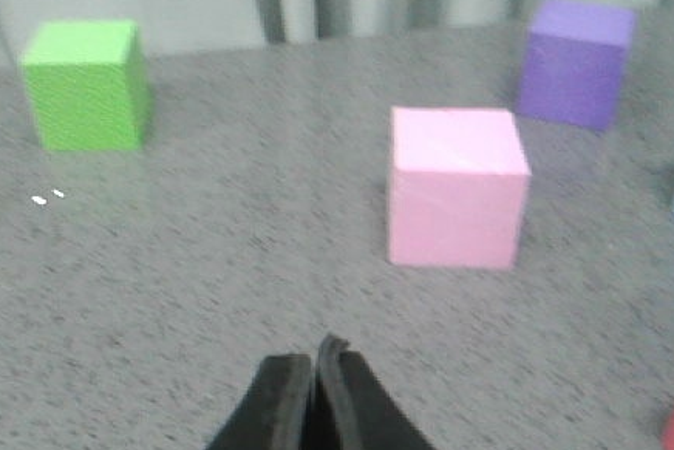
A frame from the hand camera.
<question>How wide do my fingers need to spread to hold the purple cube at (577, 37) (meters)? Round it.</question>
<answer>0.06 m</answer>
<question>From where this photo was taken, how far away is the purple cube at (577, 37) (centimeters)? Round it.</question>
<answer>47 cm</answer>
